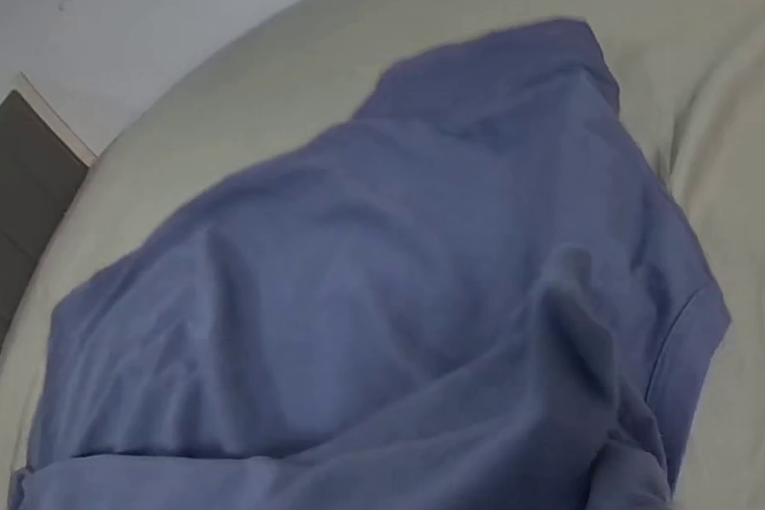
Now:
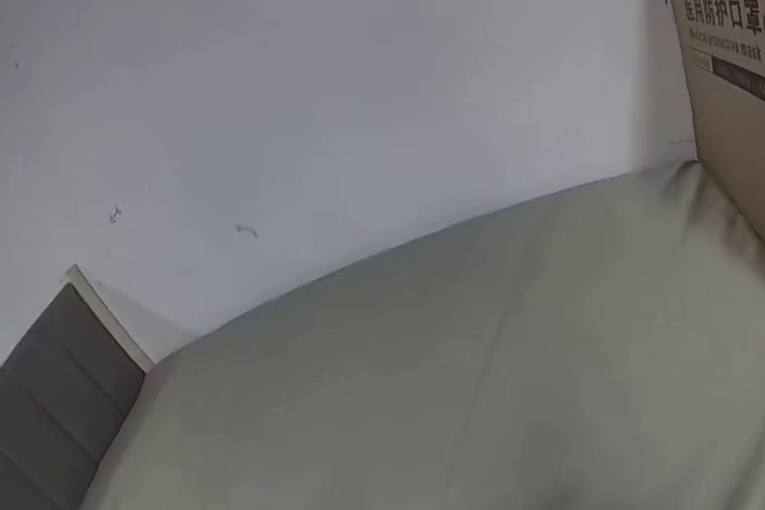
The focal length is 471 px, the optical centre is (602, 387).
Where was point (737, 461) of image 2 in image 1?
[726, 33]
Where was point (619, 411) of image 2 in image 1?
[590, 6]
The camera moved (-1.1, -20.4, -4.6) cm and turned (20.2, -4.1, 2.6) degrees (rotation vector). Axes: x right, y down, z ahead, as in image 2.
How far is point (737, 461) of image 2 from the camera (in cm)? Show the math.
Match in image 1: (726, 33)
Lens distortion: too large to triangulate
Depth ≈ 36.6 cm
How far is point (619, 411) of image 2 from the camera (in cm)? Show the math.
Match in image 1: (590, 6)
Lens distortion: too large to triangulate
Depth ≈ 43.1 cm
